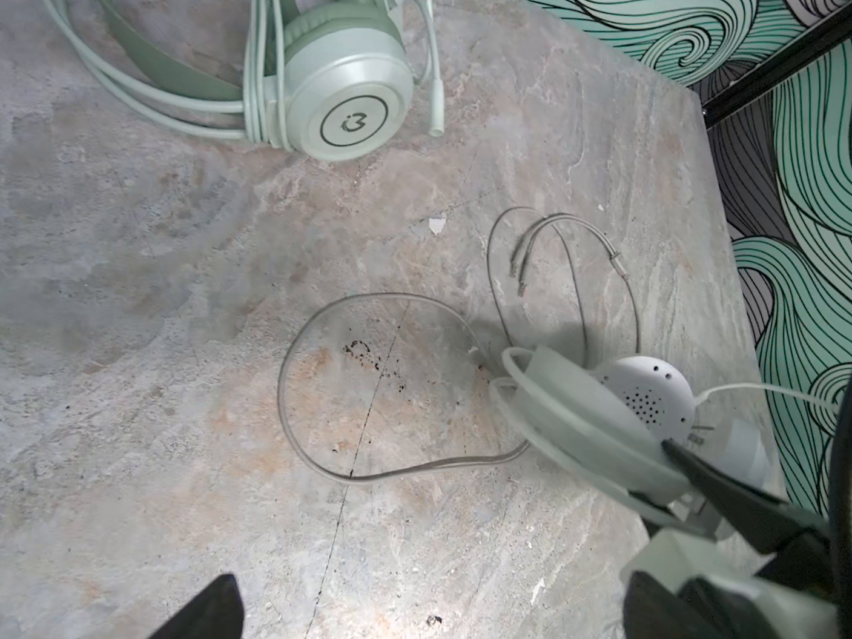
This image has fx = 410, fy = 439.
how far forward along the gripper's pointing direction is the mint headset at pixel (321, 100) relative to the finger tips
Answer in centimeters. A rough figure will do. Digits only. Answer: 24
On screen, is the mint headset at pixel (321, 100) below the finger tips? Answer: no
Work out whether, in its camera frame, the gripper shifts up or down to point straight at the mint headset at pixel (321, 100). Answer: up
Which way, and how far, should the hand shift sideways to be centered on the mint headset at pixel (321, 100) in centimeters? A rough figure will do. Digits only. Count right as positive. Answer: -7
